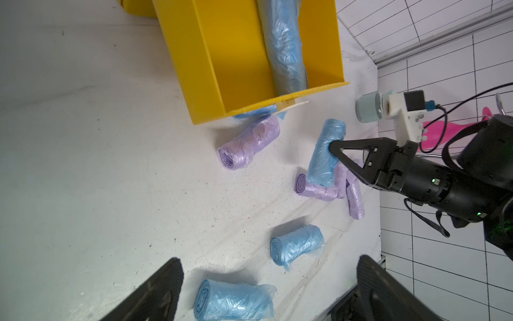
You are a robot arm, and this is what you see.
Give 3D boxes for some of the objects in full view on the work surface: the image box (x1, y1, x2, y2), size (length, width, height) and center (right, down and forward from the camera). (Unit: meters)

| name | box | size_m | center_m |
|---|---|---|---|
| purple plastic bag roll | [217, 114, 280, 170] | [0.099, 0.035, 0.037] | [-0.009, -0.028, 0.263] |

